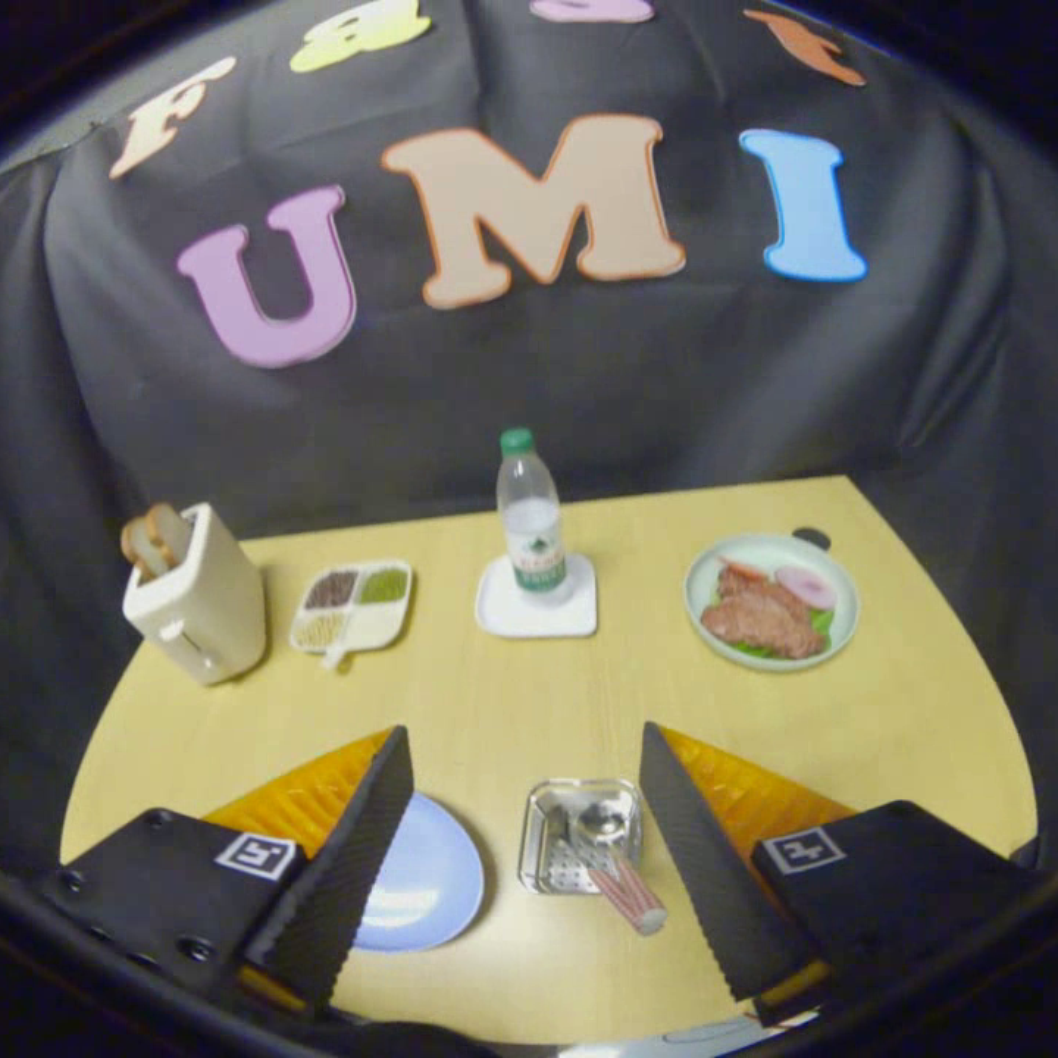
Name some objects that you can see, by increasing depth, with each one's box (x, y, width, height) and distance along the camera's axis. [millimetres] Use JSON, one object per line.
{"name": "plastic bottle", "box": [497, 428, 76, 177], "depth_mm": 453}
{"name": "meat", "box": [701, 566, 126, 94], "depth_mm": 463}
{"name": "colorful foam letter", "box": [178, 185, 178, 184], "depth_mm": 477}
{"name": "white divided dish", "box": [683, 535, 177, 137], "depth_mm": 550}
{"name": "white divided dish", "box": [287, 560, 127, 94], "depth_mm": 552}
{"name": "white divided dish", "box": [475, 554, 123, 84], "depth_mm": 557}

